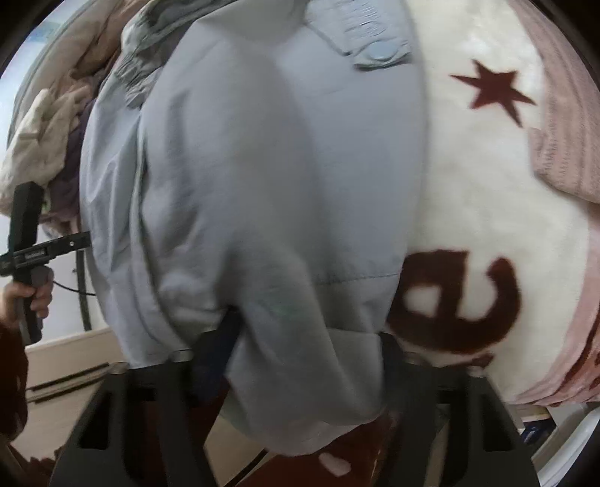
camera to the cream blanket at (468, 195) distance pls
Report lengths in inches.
It's 3.7 inches away.

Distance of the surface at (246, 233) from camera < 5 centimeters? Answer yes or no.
No

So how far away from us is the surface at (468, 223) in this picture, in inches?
Maybe 3.7 inches.

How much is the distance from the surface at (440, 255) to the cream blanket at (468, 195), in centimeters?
That's roughly 3.8 centimeters.

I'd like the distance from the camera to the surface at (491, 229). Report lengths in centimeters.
That's 8.7 centimeters.

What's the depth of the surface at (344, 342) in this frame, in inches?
Close to 3.6 inches.

